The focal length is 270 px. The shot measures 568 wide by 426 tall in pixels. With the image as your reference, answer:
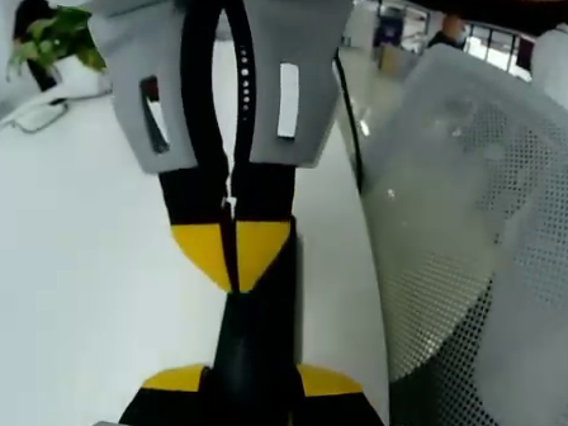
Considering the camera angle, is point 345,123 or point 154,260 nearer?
point 154,260

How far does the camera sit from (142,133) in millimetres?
79

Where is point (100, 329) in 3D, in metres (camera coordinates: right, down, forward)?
(-0.109, 0.069, 0.123)

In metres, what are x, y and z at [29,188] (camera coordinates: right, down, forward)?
(-0.313, -0.039, 0.222)

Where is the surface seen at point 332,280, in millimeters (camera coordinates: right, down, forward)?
(32, 43, 165)

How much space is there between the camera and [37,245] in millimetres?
161

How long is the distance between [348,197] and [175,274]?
0.505 ft

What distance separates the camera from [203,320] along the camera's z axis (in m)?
0.139

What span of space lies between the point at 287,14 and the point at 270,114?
33mm

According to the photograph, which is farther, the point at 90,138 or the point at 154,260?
the point at 90,138

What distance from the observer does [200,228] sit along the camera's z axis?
0.099 metres

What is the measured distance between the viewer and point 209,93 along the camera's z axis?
0.284ft

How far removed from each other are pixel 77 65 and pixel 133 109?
0.653m

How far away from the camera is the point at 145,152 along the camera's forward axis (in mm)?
82

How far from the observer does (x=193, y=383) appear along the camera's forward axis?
0.253 ft

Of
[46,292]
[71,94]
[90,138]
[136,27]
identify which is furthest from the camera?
[71,94]

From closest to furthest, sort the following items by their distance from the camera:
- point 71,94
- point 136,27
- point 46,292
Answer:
point 136,27 < point 46,292 < point 71,94

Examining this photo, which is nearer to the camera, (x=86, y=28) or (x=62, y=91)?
(x=86, y=28)

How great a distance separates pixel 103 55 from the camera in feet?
0.200

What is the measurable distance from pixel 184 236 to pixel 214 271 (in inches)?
0.92

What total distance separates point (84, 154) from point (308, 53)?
0.344 m

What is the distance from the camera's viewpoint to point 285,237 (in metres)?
0.105

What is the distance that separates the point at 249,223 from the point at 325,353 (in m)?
0.084
